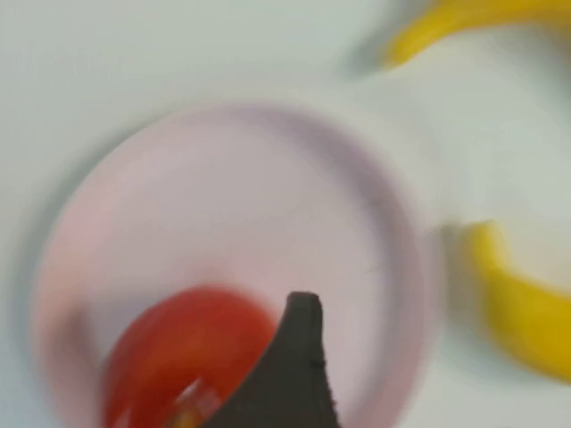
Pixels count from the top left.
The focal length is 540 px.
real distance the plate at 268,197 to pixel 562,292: 14.7 centimetres
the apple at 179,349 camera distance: 22.2 centimetres
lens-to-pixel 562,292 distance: 25.8 centimetres
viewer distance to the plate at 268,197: 27.1 centimetres
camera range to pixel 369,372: 26.8 centimetres
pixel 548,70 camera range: 25.3 centimetres
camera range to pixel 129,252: 28.1 centimetres
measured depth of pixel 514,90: 25.5 centimetres
